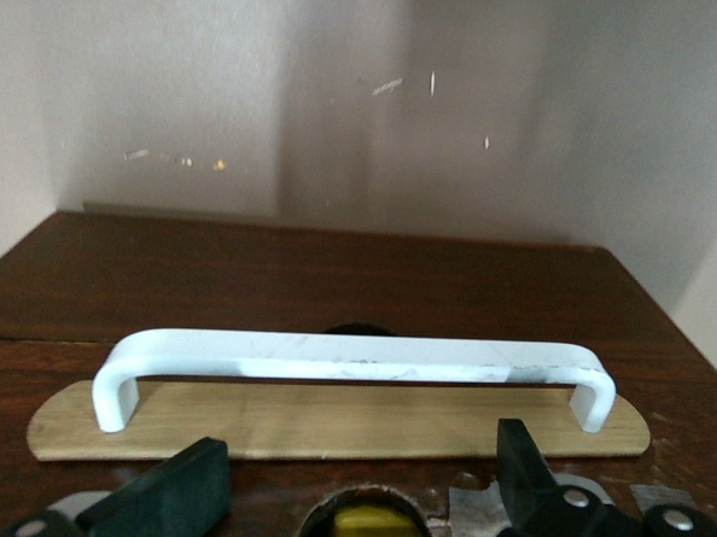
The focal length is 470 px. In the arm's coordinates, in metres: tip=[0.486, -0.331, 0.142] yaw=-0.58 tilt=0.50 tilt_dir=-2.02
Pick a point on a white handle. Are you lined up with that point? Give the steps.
White handle: pixel (151, 352)
Where the gripper would land: (360, 429)
Gap right in the picture ≈ -0.059 m
Gap up in the picture ≈ 0.045 m
Picture right, in the arm's axes = (cos(yaw), sin(yaw)) = (cos(-0.58), sin(-0.58)) = (0.836, -0.548)
Picture up, in the arm's axes = (-sin(yaw), cos(yaw)) = (0.548, 0.836)
Move = gap right × picture right + gap up × picture up = -0.059 × (0.836, -0.548) + 0.045 × (0.548, 0.836) = (-0.025, 0.070) m
Goal = tip + move = (0.486, -0.331) + (-0.025, 0.070) = (0.461, -0.261) m
Distance to move = √((-0.025)² + 0.070²) = 0.074 m
Lined up (within 0.02 m)? 0.074 ≥ 0.02, so no
